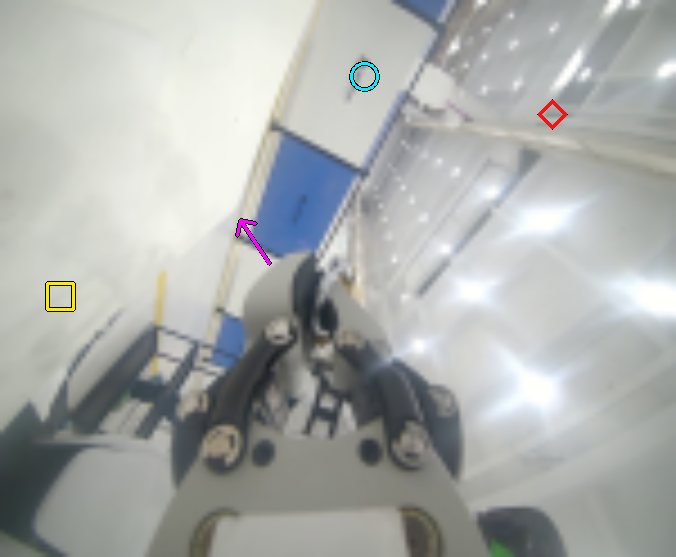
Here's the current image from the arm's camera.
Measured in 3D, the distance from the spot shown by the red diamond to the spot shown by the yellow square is 7.77 m.
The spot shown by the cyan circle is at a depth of 2.34 m.
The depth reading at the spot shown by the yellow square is 0.20 m.
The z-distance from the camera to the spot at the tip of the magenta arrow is 3.43 m.
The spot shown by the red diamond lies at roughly 4.97 m from the camera.
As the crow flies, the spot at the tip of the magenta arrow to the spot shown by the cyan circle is 2.20 m.
